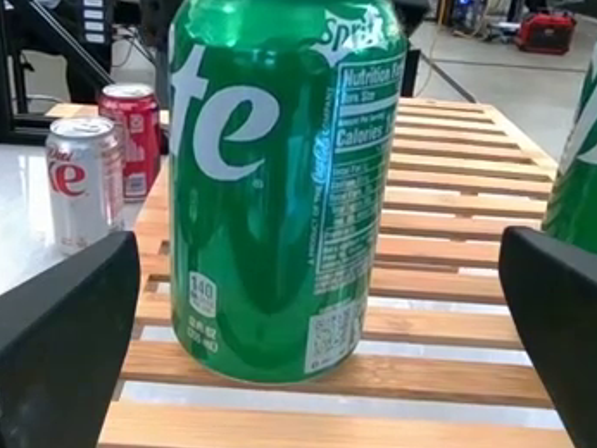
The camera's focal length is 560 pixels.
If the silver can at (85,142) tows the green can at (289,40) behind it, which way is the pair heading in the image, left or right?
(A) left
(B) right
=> (A)
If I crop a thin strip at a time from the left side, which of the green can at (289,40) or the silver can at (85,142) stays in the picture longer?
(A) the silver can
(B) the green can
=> (B)
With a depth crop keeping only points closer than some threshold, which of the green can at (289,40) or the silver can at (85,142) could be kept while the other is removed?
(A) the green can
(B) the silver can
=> (A)
